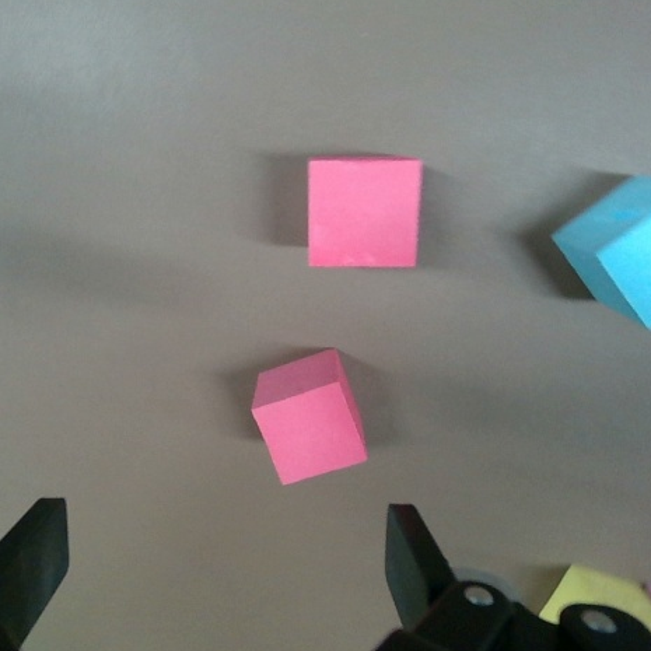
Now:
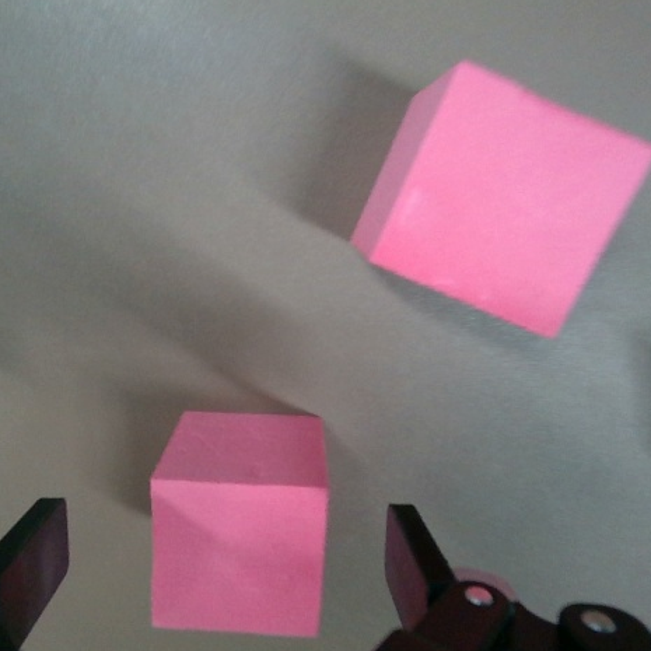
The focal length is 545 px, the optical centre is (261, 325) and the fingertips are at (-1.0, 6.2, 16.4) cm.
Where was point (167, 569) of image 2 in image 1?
[278, 451]
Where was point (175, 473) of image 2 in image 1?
[262, 403]
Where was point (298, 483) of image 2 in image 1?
[325, 384]
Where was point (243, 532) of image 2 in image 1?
[307, 419]
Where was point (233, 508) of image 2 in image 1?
[297, 409]
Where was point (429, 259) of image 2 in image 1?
[336, 252]
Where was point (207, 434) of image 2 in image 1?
[274, 379]
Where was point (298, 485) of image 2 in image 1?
[325, 385]
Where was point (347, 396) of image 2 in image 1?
[344, 330]
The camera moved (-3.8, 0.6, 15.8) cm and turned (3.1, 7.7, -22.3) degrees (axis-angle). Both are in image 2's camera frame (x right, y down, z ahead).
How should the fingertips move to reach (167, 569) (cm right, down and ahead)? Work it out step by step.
In image 1: (278, 451)
Lens distortion: small
With the camera's turn undone = (278, 451) rotated by (-3.1, -7.7, 22.3) degrees = (150, 466)
Shift in y = 466 - 569 = -103 px
Pixels from centre = 466 - 325 = 141 px
Depth = (focal length × move down - pixels from centre × move ahead) / shift = (545 × 0.6 - 141 × 15.8) / (-103) = (327 - 2227.8) / (-103) = -1900.8 / (-103) = 18.5 cm
Right of the camera = (x - centre x) × depth / focal length = (167 - 261) × 18.5 / 545 = -3.2 cm
Down from the camera = (y - centre y) × depth / focal length = (569 - 325) × 18.5 / 545 = 8.3 cm
Offset = (right, down, depth) - fingertips = (-3.2, 8.3, 18.5) - (-1.0, 6.2, 16.4) = (-2.2, 2.1, 2.1) cm
Between the fingers? no
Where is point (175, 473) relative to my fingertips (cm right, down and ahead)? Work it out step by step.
In image 1: (262, 403)
Lens distortion: small
With the camera's turn undone = (262, 403) rotated by (-3.1, -7.7, 22.3) degrees = (154, 414)
Shift in y = 414 - 473 = -59 px
Pixels from centre = 414 - 325 = 89 px
Depth = (focal length × move down - pixels from centre × move ahead) / shift = (545 × 0.6 - 89 × 15.8) / (-59) = (327 - 1406.2) / (-59) = -1079.2 / (-59) = 18.3 cm
Right of the camera = (x - centre x) × depth / focal length = (175 - 261) × 18.3 / 545 = -2.9 cm
Down from the camera = (y - centre y) × depth / focal length = (473 - 325) × 18.3 / 545 = 5.0 cm
Offset = (right, down, depth) - fingertips = (-2.9, 5.0, 18.3) - (-1.0, 6.2, 16.4) = (-1.9, -1.2, 1.9) cm
Between the fingers? no
